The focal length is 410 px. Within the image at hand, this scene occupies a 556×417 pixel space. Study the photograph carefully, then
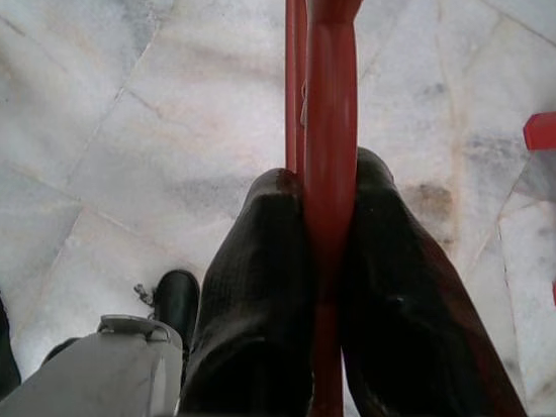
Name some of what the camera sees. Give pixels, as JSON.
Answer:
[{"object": "red hanger", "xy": [330, 86]}]

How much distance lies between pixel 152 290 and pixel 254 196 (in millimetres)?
611

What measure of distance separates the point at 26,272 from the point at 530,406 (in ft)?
2.817

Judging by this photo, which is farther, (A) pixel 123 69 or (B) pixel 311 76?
(A) pixel 123 69

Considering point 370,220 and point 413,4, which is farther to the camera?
point 413,4

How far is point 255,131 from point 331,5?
2.001ft

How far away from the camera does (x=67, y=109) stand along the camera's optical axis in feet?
2.090

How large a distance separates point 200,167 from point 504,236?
532mm

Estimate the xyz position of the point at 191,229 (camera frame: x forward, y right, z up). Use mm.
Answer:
(647, -137, -34)

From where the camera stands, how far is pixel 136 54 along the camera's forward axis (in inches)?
25.57

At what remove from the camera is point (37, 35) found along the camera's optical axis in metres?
0.637

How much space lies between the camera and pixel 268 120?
666 mm

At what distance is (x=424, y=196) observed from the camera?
0.698 meters

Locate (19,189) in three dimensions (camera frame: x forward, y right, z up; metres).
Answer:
(0.625, -0.403, 0.030)

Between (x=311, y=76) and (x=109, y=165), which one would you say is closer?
(x=311, y=76)

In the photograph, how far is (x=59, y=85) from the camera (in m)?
0.638

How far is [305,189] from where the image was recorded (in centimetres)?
6.9

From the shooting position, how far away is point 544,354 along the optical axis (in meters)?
0.714
